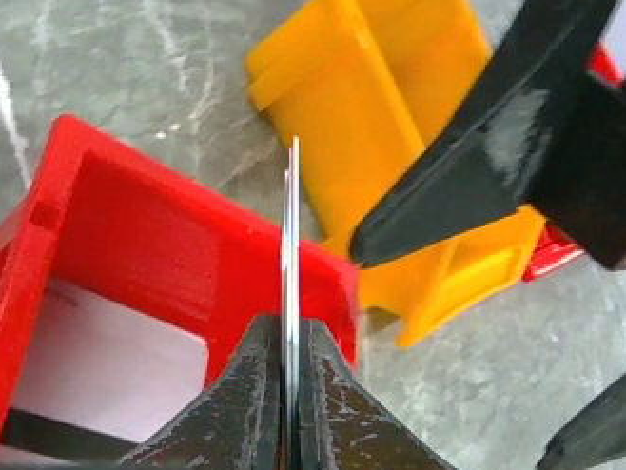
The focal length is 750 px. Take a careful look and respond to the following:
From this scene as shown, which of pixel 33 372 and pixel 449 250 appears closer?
pixel 33 372

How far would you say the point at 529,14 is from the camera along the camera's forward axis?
207 mm

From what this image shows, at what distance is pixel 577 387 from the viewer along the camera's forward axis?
1.649ft

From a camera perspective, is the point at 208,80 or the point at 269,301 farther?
the point at 208,80

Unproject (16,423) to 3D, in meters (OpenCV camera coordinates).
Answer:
(-0.094, 0.060, 0.234)

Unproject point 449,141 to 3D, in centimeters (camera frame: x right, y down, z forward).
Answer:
(3.7, -2.5, 20.4)

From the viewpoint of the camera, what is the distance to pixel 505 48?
20.8 centimetres

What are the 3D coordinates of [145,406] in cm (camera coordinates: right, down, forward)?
(-6.1, 6.2, 26.9)

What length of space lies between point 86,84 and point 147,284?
104 mm

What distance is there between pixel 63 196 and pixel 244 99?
197 mm

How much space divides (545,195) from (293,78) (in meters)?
0.162

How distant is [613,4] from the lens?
0.663 ft

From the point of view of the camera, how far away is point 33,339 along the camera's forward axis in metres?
0.249

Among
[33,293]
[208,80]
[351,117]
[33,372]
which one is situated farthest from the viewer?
[208,80]

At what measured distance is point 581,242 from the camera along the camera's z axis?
237 millimetres

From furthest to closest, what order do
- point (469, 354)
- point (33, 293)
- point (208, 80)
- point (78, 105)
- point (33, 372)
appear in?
point (469, 354) → point (208, 80) → point (78, 105) → point (33, 372) → point (33, 293)

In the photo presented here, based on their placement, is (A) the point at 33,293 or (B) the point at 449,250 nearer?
(A) the point at 33,293

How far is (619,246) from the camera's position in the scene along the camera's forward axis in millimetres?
227

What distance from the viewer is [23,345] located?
0.179 meters

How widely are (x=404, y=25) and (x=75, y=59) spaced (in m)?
0.184

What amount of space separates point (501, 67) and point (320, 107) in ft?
0.537

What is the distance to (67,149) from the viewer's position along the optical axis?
0.208 metres

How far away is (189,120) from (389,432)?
285 millimetres
